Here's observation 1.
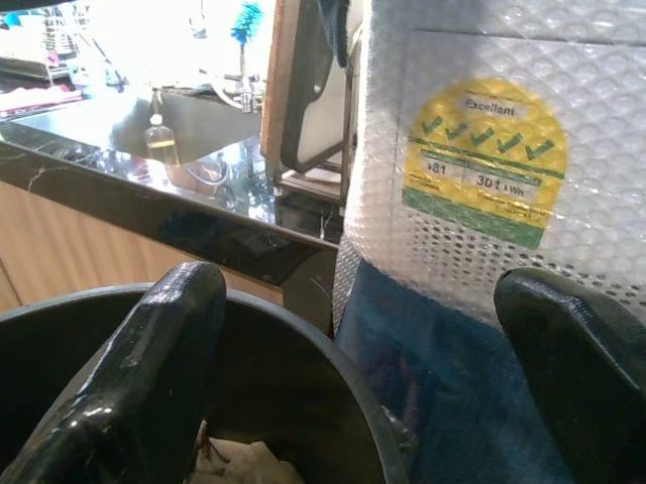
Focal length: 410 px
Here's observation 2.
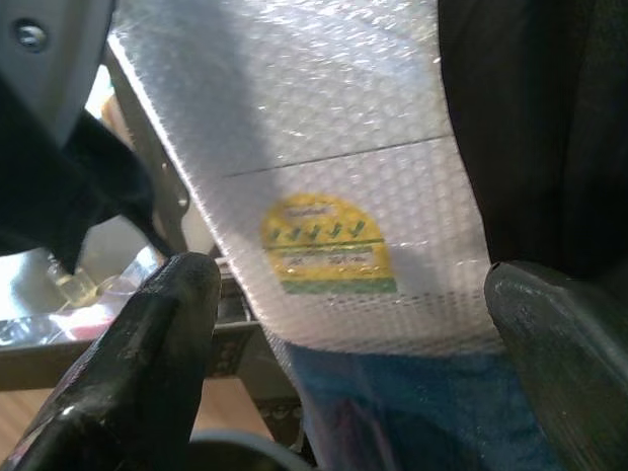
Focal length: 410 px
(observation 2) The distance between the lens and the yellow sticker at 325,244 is 0.257 m.
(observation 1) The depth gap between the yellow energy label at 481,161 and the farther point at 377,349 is 0.149 m.
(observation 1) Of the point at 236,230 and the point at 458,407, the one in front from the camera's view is the point at 458,407.
